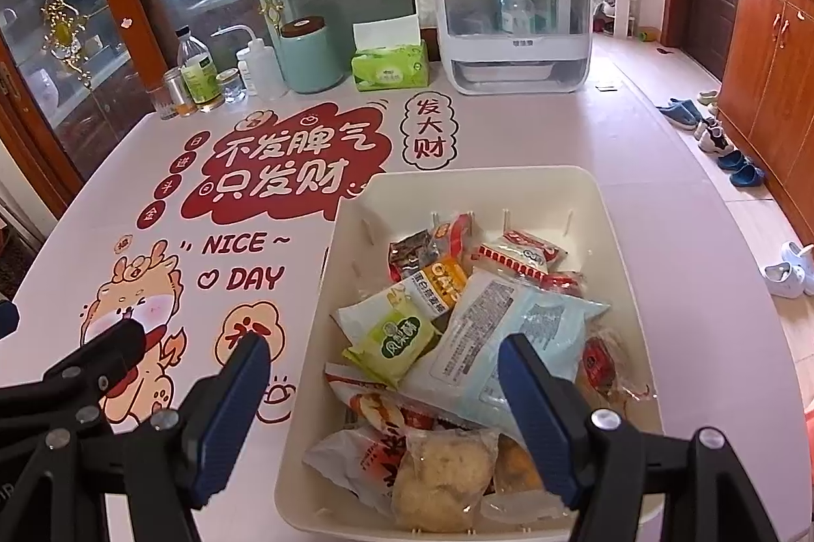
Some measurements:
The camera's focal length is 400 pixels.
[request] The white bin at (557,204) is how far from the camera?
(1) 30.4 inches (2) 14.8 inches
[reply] (2) 14.8 inches
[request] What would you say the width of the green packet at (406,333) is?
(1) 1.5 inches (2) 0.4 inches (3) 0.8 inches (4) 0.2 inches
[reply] (1) 1.5 inches
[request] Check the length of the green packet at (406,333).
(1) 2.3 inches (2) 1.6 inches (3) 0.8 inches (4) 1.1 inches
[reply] (1) 2.3 inches
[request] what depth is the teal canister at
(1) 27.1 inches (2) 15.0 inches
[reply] (1) 27.1 inches
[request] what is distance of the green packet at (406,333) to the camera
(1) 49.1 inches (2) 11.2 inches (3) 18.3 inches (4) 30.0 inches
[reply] (2) 11.2 inches
